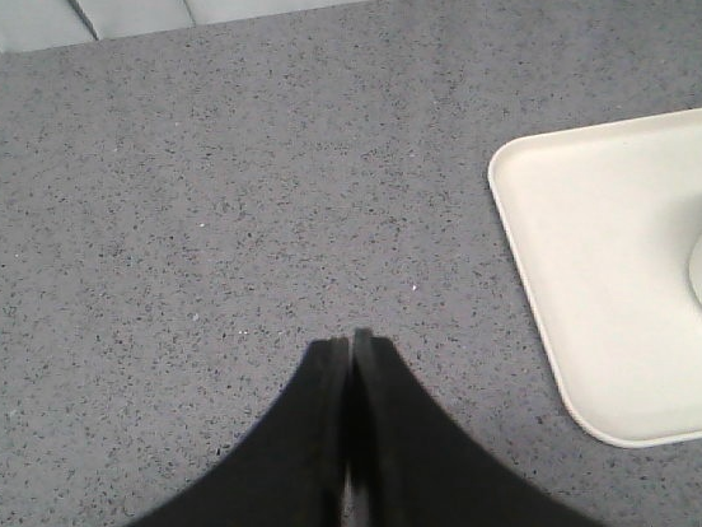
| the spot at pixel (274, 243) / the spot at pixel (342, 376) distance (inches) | 13 |
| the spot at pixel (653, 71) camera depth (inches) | 19 |
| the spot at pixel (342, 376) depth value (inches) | 4 |
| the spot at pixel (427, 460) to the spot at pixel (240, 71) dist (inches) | 20 |
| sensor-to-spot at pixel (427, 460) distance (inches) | 3 |
